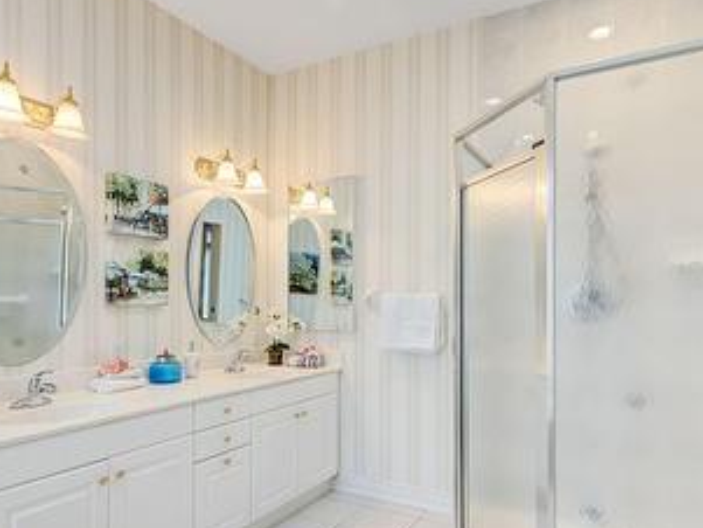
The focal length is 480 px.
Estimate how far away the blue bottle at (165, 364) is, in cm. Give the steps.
Edges: (146, 371), (184, 371)
Actual size ≈ 19.6 cm
Size in the image = 184 − 146 = 38 px
Distance from the camera = focal length × actual size ÷ size in the image = 480 × 19.6 ÷ 38 = 247.6 cm
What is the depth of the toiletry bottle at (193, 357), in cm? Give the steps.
Edges: (191, 339), (192, 378)
Actual size ≈ 22.0 cm
Size in the image = √((192 − 191)² + (378 − 339)²) = 39 px
Distance from the camera = focal length × actual size ÷ size in the image = 480 × 22.0 ÷ 39 = 270.8 cm
